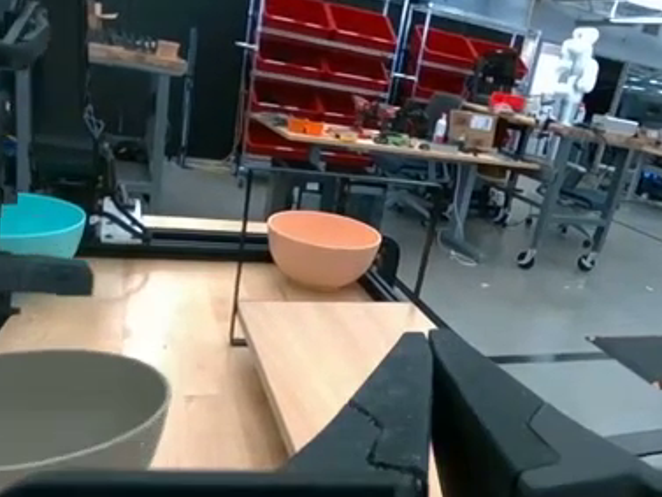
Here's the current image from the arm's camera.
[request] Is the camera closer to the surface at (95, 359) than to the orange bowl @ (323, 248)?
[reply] yes
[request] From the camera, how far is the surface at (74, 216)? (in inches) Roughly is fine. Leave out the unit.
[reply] 26
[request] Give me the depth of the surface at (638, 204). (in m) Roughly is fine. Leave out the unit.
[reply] 6.37
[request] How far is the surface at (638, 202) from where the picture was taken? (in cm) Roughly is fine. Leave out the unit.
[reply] 644
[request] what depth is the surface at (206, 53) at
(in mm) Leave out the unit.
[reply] 4437
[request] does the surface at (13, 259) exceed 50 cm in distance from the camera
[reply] no
